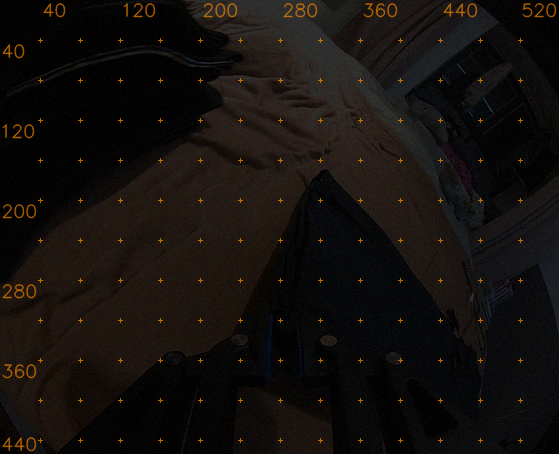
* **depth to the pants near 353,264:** 7 inches
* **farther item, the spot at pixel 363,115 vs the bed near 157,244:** the spot at pixel 363,115
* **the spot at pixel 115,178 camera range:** 5 inches
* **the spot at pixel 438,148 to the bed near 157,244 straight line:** 65 inches
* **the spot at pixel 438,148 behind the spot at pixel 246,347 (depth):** 39 inches
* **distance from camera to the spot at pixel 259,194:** 8 inches
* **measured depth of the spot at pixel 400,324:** 7 inches
